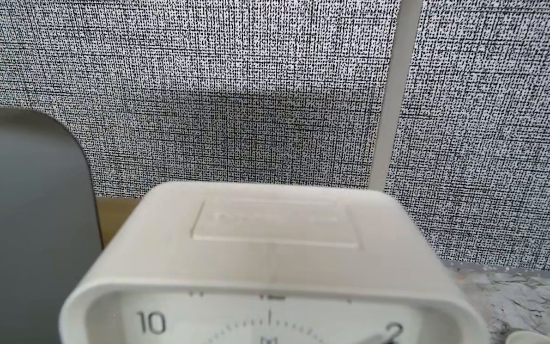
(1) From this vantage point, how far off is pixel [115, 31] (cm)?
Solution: Approximately 39.4 centimeters.
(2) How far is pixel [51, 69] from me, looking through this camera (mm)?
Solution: Approximately 423 millimeters.
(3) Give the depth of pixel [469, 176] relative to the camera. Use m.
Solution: Approximately 0.415 meters.
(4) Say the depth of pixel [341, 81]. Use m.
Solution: Approximately 0.388 meters.
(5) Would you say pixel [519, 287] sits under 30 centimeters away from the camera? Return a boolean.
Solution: False
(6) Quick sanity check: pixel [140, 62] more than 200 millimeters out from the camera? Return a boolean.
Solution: True
